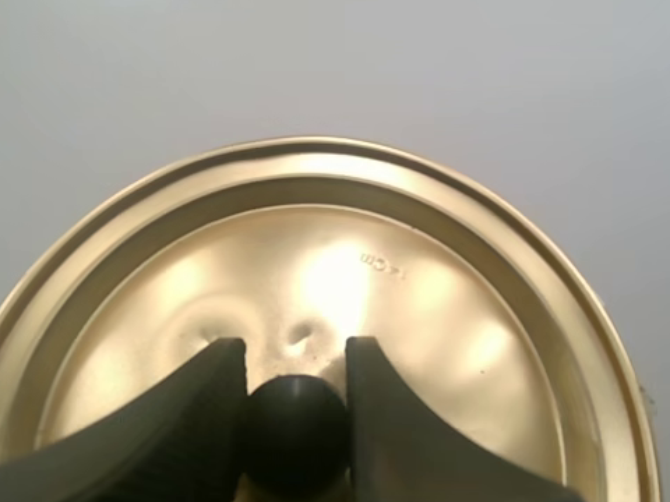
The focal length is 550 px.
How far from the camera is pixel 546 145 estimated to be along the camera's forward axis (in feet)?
1.174

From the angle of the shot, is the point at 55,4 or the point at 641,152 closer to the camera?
the point at 641,152

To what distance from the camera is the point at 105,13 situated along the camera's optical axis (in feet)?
1.377

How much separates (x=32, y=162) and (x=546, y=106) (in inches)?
14.26

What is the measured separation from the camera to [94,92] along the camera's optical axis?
403 millimetres

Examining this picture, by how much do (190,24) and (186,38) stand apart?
0.013 meters

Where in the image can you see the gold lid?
(304, 297)

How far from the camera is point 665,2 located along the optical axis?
1.204 feet

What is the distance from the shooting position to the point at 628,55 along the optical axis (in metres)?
0.361

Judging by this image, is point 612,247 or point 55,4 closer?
point 612,247

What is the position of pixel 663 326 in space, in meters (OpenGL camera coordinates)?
(0.220, -0.051, -0.356)

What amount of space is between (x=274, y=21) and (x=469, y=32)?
0.145 meters

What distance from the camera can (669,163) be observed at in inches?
13.93

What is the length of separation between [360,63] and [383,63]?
0.016m

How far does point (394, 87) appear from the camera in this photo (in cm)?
37.3

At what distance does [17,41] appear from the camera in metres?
0.424

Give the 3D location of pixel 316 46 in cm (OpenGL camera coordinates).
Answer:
(-1.4, 14.9, -38.9)
